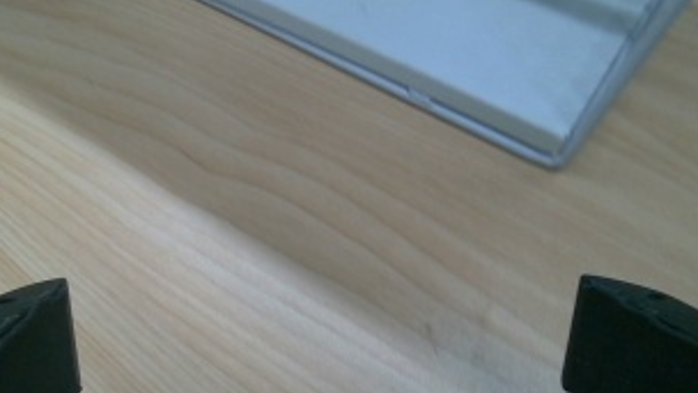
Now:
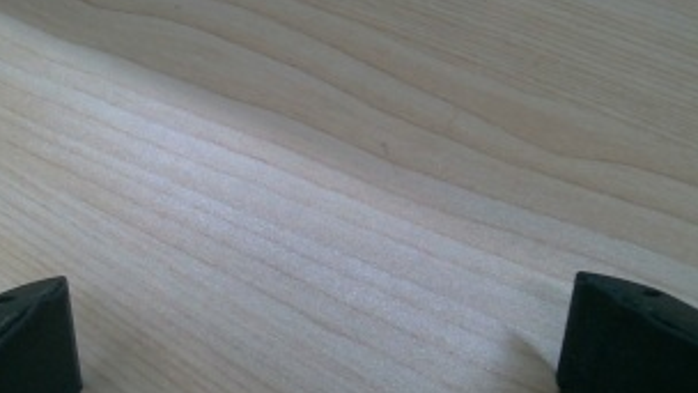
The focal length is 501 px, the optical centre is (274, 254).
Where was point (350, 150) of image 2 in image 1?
[400, 327]
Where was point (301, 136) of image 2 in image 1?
[363, 309]
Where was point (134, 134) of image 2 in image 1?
[231, 291]
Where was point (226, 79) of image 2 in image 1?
[306, 249]
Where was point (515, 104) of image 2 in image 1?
[539, 299]
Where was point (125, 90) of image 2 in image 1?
[226, 250]
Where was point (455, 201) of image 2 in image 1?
[481, 383]
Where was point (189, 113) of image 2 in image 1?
[275, 278]
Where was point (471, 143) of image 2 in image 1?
[500, 332]
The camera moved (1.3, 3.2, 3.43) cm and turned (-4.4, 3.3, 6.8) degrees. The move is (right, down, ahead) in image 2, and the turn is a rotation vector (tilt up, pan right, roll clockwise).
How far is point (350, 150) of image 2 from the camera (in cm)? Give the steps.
In image 1: (400, 327)
Lens distortion: small
Corrected for the turn = (400, 327) rotated by (4.4, -3.3, -6.8) degrees = (374, 274)
Parallax in y = 274 - 150 = 124 px
Pixels from centre = 274 - 254 = 20 px
Depth = (focal length * move down - pixels from centre * move ahead) / parallax = (501 * 3.2 - 20 * 3.43) / 124 = (1603.2 - 68.6) / 124 = 1534.6 / 124 = 12.4 cm
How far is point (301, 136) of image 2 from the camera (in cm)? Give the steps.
In image 1: (363, 309)
Lens distortion: small
Corrected for the turn = (363, 309) rotated by (4.4, -3.3, -6.8) degrees = (337, 261)
Parallax in y = 261 - 136 = 125 px
Pixels from centre = 261 - 254 = 7 px
Depth = (focal length * move down - pixels from centre * move ahead) / parallax = (501 * 3.2 - 7 * 3.43) / 125 = (1603.2 - 24.01) / 125 = 1579.19 / 125 = 12.6 cm
